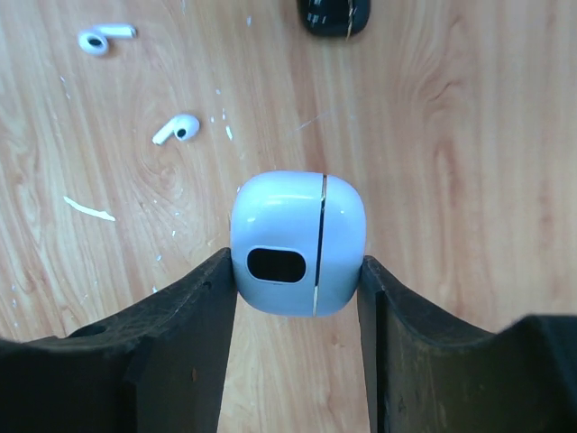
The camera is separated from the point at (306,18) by 9.0 inches.
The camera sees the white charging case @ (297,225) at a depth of 4.5 inches.
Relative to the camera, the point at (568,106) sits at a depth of 10.7 inches.
